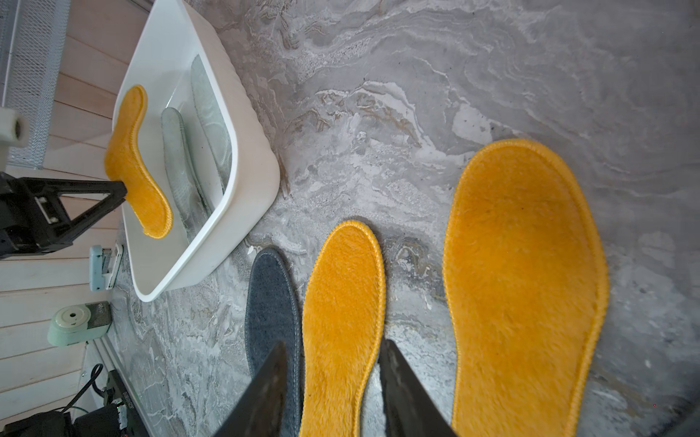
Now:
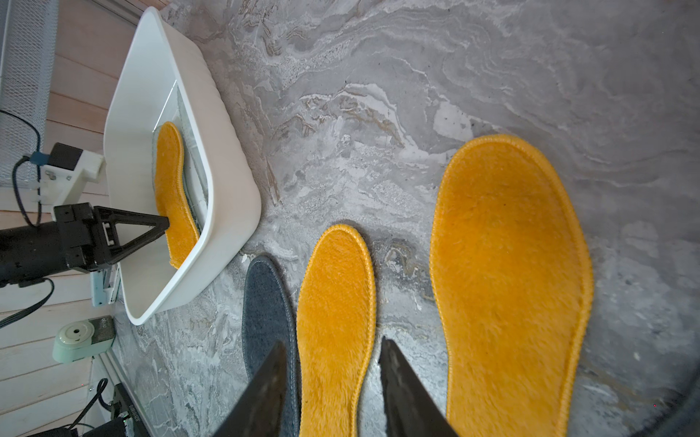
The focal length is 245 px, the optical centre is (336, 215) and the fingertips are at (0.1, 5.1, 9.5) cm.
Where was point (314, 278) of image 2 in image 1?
[323, 272]
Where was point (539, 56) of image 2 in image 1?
[563, 64]
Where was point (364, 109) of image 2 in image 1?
[381, 107]
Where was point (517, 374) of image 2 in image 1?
[528, 376]
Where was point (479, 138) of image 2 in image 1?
[498, 142]
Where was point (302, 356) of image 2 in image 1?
[307, 349]
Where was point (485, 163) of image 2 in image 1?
[504, 166]
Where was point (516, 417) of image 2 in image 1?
[524, 418]
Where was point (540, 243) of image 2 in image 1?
[557, 248]
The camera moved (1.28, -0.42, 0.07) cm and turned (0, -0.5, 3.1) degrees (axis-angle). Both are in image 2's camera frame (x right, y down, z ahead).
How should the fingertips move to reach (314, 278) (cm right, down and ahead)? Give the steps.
Same point in image 1: (323, 272)
Lens distortion: small
Corrected for the turn = (323, 272) rotated by (0, 0.5, -3.1) degrees = (328, 273)
Shift in x = 328 − 314 = 14 px
Pixels from centre = 328 − 336 = -8 px
Depth = (focal length × move right − pixels from centre × move ahead) ÷ shift = (245 × 1.28 − (-8) × 0.07) ÷ 14 = (313.6 − (-0.56)) ÷ 14 = 314.16 ÷ 14 = 22.4 cm
Right of the camera ≈ -2.0 cm
Down from the camera ≈ 5.4 cm
From the fingertips = (right, down, depth) − fingertips = (-2.0, 5.4, 22.4) − (0.1, 5.1, 9.5) = (-2.1, 0.3, 12.9) cm
Is that point where the fingertips would close? no
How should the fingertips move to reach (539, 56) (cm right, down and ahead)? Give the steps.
Same point in image 1: (563, 64)
Lens distortion: small
Corrected for the turn = (563, 64) rotated by (0, 0.5, -3.1) degrees = (558, 51)
Shift in x = 558 − 539 = 19 px
Pixels from centre = 558 − 336 = 222 px
Depth = (focal length × move right − pixels from centre × move ahead) ÷ shift = (245 × 1.28 − 222 × 0.07) ÷ 19 = (313.6 − 15.54) ÷ 19 = 298.06 ÷ 19 = 15.7 cm
Right of the camera ≈ 13.1 cm
Down from the camera ≈ -9.5 cm
From the fingertips = (right, down, depth) − fingertips = (13.1, -9.5, 15.7) − (0.1, 5.1, 9.5) = (13.0, -14.6, 6.2) cm
Is that point where the fingertips would close? no
